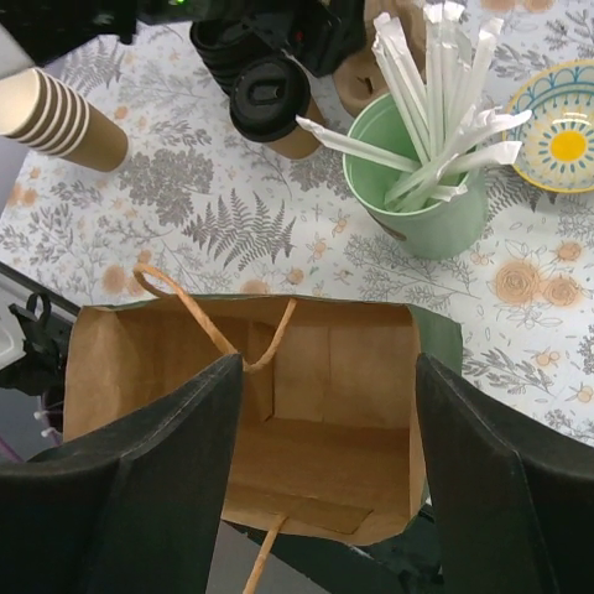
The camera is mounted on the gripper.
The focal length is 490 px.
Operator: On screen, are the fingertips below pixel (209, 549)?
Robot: No.
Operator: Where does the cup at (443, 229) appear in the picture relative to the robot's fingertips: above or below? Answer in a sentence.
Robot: In the picture, the cup at (443, 229) is above the robot's fingertips.
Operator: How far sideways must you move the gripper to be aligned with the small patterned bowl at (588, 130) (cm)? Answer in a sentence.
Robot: Seen from the wrist camera, the small patterned bowl at (588, 130) is offset from the fingertips by 24.5 cm right.
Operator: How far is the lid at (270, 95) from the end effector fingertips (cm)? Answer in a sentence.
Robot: The Euclidean distance from the gripper fingertips to the lid at (270, 95) is 40.2 cm.
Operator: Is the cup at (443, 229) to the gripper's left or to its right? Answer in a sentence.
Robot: With respect to the fingers, the cup at (443, 229) is located on the right.
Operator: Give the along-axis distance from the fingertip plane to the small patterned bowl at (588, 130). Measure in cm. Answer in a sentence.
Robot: In the pointing direction, the distance still to close between the jaws and the small patterned bowl at (588, 130) is 34.2 cm.
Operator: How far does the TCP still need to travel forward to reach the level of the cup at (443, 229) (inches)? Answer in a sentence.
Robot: The axial distance from the jaws to the cup at (443, 229) is 9.0 in.
